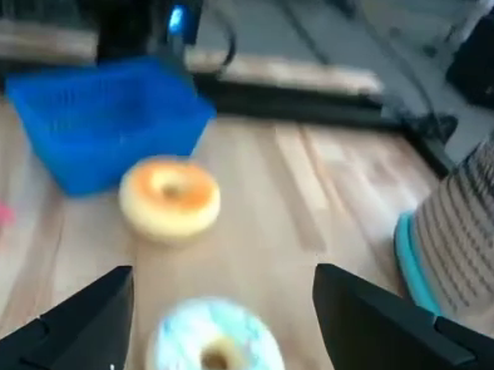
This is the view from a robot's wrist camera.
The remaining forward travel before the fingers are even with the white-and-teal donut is 10.0 cm.
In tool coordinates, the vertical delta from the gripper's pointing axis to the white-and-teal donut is 10.7 cm down.
